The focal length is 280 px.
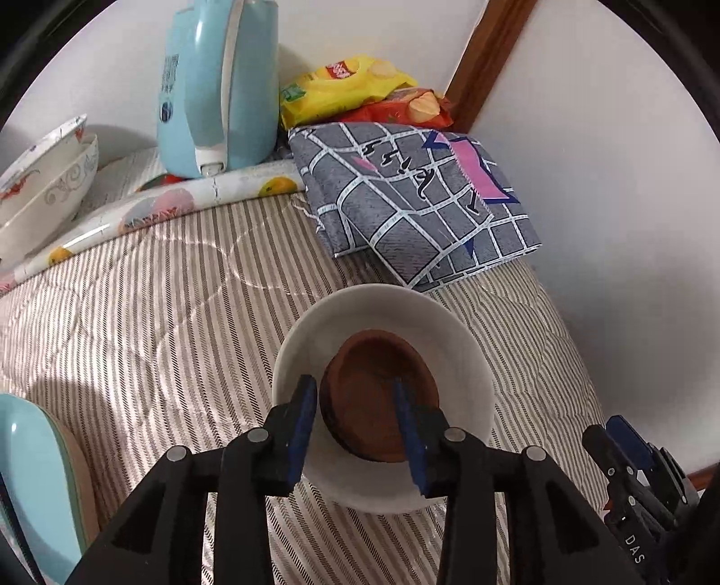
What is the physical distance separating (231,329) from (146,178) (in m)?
0.242

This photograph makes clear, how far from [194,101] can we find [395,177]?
19.1 cm

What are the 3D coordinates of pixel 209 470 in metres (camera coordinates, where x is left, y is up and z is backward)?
(0.043, -0.046, -0.063)

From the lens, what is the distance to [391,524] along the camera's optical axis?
0.474 feet

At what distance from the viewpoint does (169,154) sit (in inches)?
8.12

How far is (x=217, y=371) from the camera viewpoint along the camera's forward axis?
16.6 cm

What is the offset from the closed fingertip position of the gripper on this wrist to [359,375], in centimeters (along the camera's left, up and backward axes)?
(-0.2, 0.2, -1.5)

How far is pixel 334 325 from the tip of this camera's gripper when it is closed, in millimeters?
37

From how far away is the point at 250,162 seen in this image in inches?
9.72

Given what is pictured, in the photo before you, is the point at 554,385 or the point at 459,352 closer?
the point at 459,352

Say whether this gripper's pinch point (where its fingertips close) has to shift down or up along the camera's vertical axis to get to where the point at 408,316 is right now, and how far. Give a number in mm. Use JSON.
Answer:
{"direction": "up", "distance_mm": 33}

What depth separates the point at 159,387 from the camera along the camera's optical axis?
5.91 inches

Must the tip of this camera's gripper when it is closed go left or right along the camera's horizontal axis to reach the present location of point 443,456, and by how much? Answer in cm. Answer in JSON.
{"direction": "right", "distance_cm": 2.5}

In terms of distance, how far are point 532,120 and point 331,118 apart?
1.124 ft

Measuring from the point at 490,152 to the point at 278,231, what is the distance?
17.53 inches

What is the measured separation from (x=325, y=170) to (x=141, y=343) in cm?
19.7

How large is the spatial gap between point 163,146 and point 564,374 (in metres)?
0.512

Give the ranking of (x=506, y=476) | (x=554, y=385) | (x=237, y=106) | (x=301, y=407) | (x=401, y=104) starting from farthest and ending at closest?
(x=401, y=104)
(x=554, y=385)
(x=237, y=106)
(x=301, y=407)
(x=506, y=476)

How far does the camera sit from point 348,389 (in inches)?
5.51

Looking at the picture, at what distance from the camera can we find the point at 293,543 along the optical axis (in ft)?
0.411

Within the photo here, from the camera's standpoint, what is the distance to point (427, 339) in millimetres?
169

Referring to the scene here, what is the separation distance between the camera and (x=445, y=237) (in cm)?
21.5

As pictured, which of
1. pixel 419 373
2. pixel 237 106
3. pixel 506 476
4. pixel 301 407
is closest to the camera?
pixel 506 476

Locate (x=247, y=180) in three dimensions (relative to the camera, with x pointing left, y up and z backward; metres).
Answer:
(0.101, 0.124, -0.223)

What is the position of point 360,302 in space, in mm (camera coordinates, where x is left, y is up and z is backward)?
(-3, 6, -156)

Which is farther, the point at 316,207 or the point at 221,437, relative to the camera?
the point at 316,207

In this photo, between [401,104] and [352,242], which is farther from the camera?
[401,104]
